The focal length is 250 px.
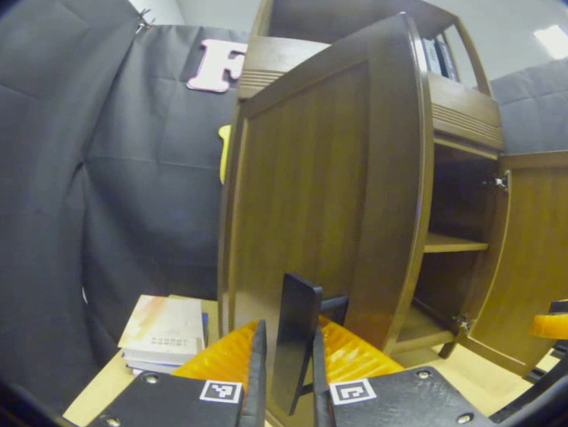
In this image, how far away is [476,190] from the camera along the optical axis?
0.476m

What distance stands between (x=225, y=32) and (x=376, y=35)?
118.4 centimetres

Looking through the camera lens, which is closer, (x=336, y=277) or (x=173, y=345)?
(x=336, y=277)

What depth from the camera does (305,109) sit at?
7.86 inches

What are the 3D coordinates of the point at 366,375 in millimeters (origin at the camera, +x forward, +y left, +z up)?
(72, -31, -71)

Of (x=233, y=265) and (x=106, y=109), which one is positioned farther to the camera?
(x=106, y=109)

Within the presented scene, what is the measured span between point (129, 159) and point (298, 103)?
814 mm

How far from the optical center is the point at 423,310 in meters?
0.621

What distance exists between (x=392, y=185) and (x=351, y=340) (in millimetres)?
94

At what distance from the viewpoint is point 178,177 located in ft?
2.742

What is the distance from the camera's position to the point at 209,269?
87.8cm

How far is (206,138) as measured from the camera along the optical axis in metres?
0.868

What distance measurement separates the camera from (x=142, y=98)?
2.524 ft

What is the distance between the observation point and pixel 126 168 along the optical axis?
30.02 inches

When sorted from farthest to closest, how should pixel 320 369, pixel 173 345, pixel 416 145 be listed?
pixel 173 345, pixel 416 145, pixel 320 369

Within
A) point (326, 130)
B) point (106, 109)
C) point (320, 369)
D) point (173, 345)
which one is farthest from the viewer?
point (106, 109)

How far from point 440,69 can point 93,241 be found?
4.247ft

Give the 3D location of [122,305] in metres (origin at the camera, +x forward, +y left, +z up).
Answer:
(0.767, 0.634, -0.422)

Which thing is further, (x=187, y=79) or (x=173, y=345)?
(x=187, y=79)

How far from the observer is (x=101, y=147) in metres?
0.716

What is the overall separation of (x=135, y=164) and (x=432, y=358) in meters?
1.190

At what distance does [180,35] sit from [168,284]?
125.3 centimetres

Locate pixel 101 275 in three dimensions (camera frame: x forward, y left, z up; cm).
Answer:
(73.2, 69.2, -27.8)
